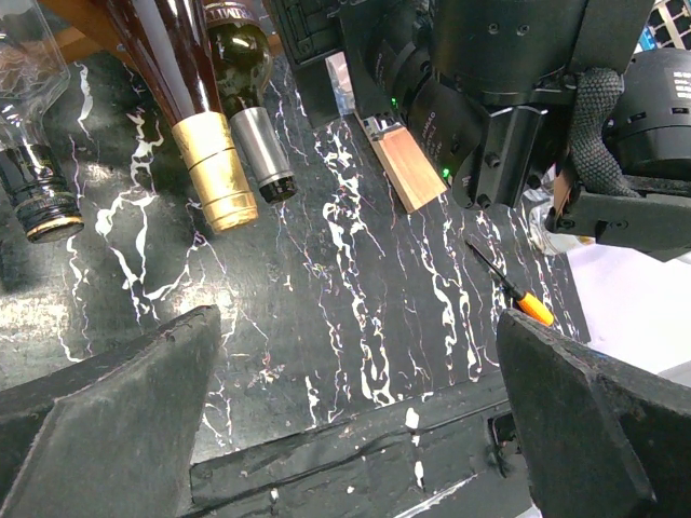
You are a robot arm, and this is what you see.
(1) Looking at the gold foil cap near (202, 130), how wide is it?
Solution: About 2.7 cm.
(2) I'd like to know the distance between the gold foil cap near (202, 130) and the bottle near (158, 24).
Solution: About 5.8 cm.
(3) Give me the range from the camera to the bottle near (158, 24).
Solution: About 24.3 cm.
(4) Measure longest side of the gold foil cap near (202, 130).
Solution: About 6.3 cm.
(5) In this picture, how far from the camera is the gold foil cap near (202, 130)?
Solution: About 25.2 cm.
